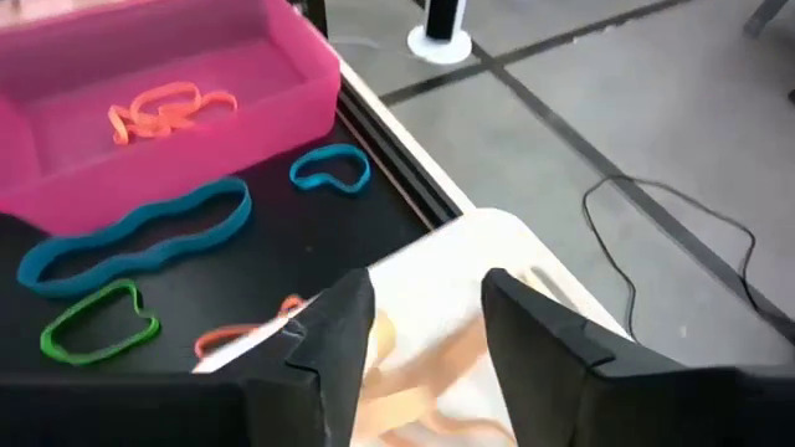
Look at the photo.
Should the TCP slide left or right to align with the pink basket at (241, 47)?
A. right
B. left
B. left
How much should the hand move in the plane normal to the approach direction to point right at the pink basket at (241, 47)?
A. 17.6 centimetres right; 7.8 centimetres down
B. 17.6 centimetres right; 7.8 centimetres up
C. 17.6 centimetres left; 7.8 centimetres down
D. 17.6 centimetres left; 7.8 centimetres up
D. 17.6 centimetres left; 7.8 centimetres up
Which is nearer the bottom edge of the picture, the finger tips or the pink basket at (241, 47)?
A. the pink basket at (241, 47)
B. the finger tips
B. the finger tips
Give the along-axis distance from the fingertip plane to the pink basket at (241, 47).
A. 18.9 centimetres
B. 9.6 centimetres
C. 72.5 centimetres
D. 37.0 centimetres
D. 37.0 centimetres
